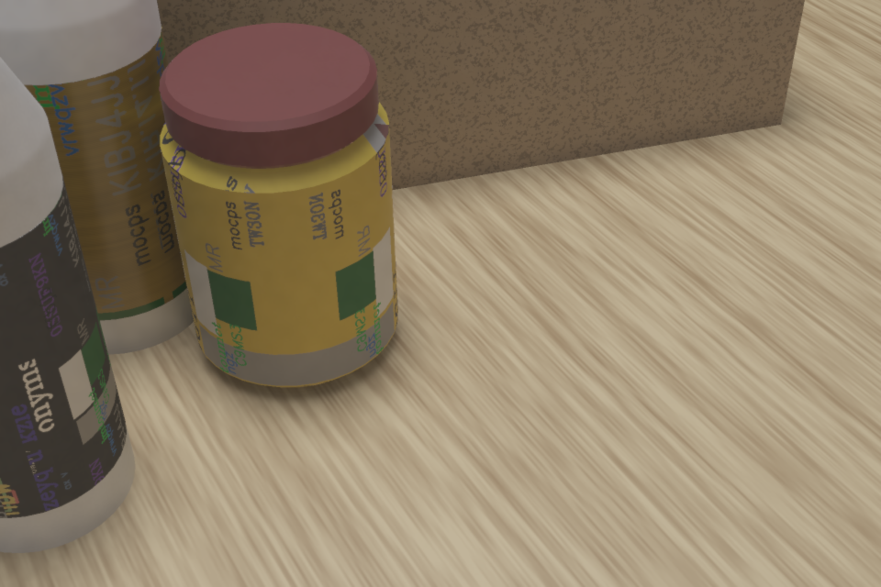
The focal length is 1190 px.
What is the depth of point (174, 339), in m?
0.404
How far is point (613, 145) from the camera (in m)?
0.488
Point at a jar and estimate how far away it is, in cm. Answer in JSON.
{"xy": [282, 201], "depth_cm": 33.2}
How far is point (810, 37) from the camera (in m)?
0.567
